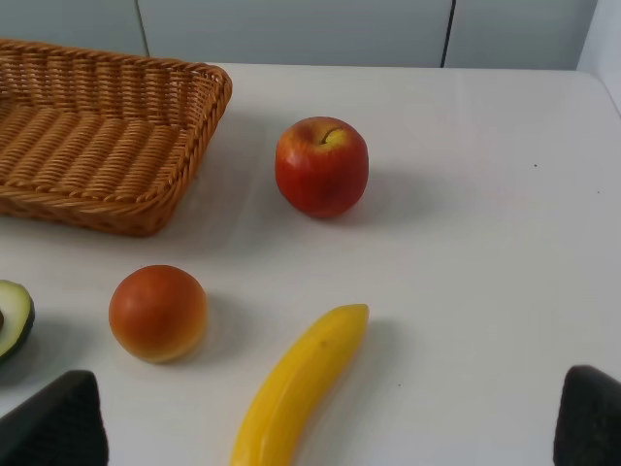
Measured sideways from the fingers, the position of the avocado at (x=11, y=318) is 199 mm left.
